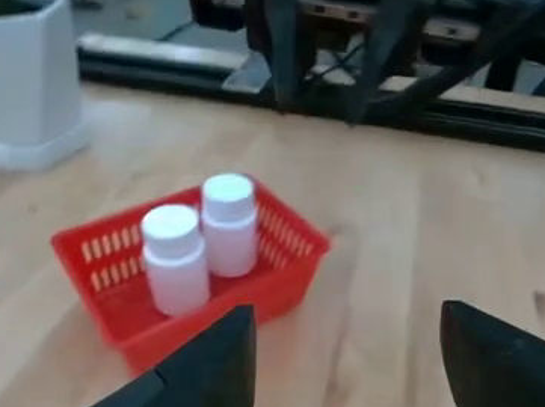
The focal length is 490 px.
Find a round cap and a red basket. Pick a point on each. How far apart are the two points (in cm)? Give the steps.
Round cap: at (227, 189), depth ≈ 34.3 cm
Red basket: at (95, 247), depth ≈ 33.6 cm
Difference across the image ≈ 9.9 cm
Depth difference = 34.3 - 33.6 = 0.7 cm
Total distance = √(difference across the image² + depth difference²) = √(9.9² + 0.7²) = 9.9 cm
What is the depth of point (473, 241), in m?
0.432
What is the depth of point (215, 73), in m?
0.656
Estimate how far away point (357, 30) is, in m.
0.293
